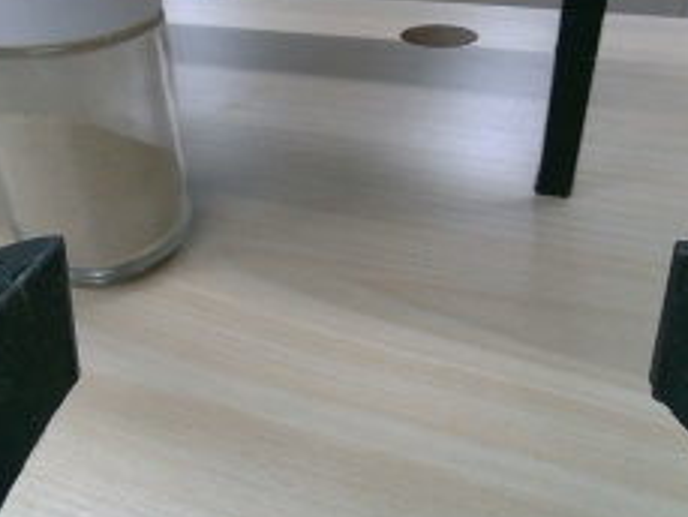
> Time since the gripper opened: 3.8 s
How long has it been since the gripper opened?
3.8 s
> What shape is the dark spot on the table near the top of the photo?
Oval
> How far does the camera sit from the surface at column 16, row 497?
Around 17.5 centimetres
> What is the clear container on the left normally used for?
It is normally used for storing things.
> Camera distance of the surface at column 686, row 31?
Around 53.2 centimetres
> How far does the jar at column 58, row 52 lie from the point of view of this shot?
Around 20.1 centimetres
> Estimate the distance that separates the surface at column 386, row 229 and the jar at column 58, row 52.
Around 15.5 centimetres
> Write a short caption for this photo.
Glass jar on a wooden table
